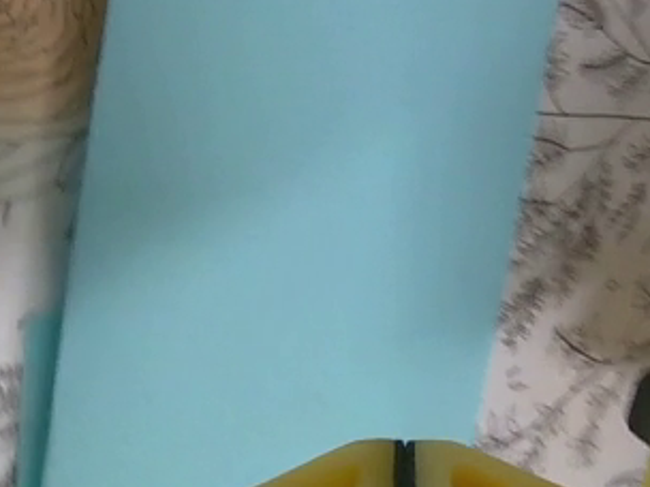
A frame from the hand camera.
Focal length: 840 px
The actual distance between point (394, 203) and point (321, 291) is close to 22 mm.
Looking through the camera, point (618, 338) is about 214 mm away.
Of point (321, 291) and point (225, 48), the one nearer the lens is point (225, 48).
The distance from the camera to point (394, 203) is 158 mm.
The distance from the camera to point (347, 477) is 84 mm.
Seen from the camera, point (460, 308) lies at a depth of 176 mm.
